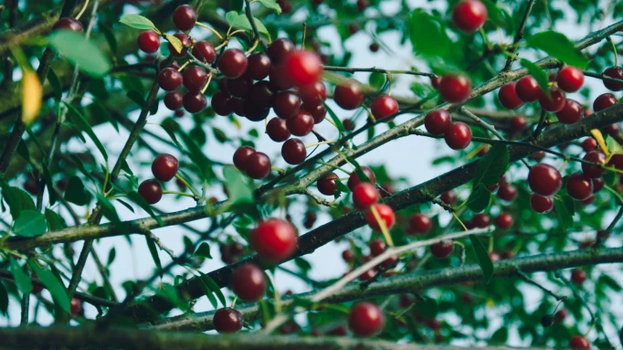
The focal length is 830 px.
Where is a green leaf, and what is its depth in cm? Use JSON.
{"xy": [80, 52], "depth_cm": 35.5}
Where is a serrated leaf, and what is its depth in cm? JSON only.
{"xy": [558, 47], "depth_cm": 43.9}
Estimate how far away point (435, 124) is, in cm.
51.5
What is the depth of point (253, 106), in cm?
54.4
